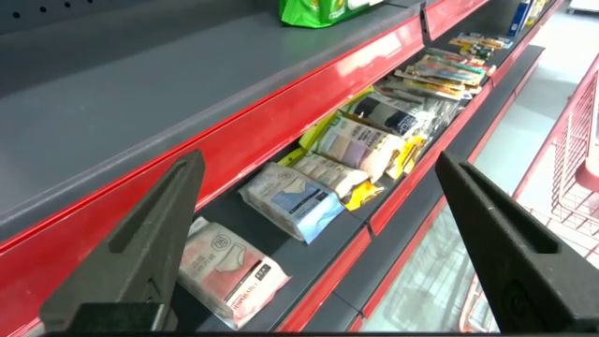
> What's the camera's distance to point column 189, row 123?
~19.1 cm
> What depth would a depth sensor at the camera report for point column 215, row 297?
~50.8 cm
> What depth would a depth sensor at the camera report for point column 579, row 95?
~70.9 cm
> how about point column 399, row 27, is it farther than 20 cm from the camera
yes
